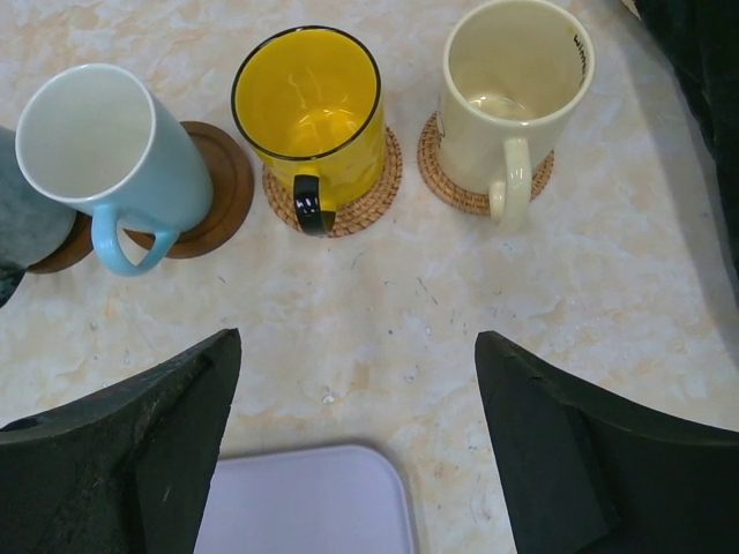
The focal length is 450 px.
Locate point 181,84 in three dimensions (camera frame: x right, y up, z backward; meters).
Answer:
(-0.158, 0.165, -0.378)

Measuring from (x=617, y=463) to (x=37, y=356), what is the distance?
0.40 meters

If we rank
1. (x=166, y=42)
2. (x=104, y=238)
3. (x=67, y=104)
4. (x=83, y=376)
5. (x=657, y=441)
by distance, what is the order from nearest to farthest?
(x=657, y=441) < (x=104, y=238) < (x=67, y=104) < (x=83, y=376) < (x=166, y=42)

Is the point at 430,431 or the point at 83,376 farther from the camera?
the point at 83,376

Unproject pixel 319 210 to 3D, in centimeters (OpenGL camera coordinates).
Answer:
(-2.8, 4.0, -25.6)

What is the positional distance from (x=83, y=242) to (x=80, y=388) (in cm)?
11.0

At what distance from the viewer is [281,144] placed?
32.7cm

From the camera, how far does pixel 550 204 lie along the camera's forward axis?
326 millimetres

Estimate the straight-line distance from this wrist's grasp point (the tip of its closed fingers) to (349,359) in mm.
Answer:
172

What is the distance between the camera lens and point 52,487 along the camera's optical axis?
0.06m

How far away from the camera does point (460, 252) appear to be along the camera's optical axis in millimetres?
325

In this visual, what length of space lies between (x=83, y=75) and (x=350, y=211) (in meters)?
0.18

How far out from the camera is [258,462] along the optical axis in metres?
0.30

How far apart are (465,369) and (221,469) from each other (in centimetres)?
18.0

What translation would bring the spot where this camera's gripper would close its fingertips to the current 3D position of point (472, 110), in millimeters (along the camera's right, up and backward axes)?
(58, 109, -86)

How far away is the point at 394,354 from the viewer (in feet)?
1.03

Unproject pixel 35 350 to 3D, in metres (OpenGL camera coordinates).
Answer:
(-0.255, -0.053, -0.341)

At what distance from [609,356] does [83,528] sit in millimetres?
309

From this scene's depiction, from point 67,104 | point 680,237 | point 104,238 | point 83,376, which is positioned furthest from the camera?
point 83,376

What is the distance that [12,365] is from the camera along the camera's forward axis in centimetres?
34.0

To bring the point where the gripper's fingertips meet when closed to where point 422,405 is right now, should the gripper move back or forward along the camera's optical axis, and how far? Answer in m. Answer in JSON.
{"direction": "forward", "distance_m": 0.157}

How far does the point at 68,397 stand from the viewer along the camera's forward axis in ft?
1.08

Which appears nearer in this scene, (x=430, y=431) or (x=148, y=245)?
(x=430, y=431)

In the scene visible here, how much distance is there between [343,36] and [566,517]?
265mm

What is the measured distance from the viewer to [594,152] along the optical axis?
0.33 meters

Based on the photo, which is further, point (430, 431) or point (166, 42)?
point (166, 42)

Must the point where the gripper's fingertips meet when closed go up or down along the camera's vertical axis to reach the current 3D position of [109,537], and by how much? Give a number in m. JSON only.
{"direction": "down", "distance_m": 0.022}
